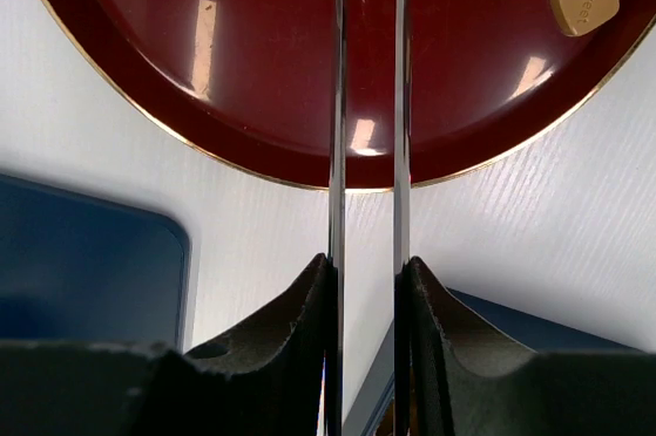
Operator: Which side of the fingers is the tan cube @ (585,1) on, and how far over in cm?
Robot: 9.6 cm to the right.
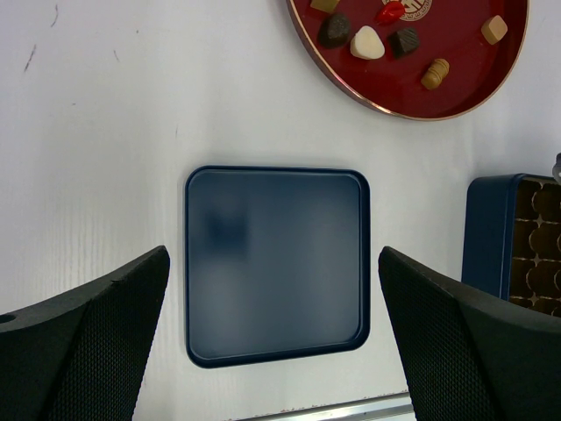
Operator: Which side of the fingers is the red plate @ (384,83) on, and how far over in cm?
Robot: 11.6 cm to the right.
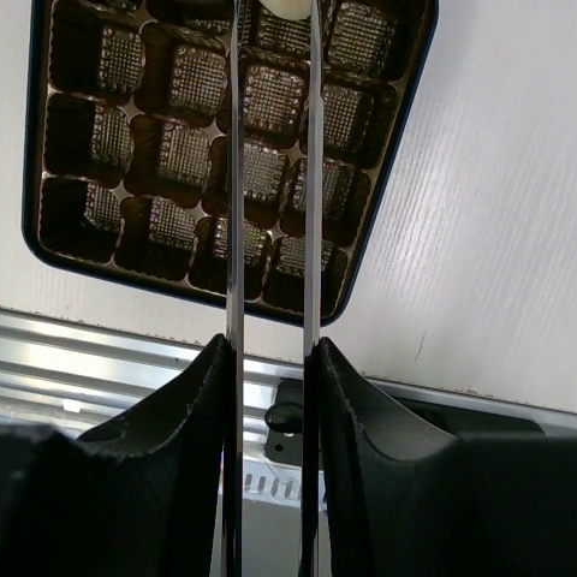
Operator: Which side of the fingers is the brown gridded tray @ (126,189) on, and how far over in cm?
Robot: 8.0 cm to the left.
